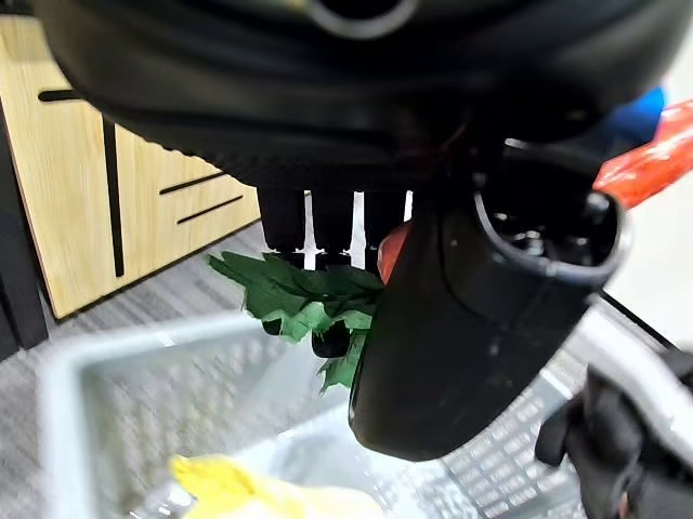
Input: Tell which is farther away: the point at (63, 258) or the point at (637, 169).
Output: The point at (63, 258)
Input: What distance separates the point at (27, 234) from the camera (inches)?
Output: 16.8in
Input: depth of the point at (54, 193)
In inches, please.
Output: 16.7in
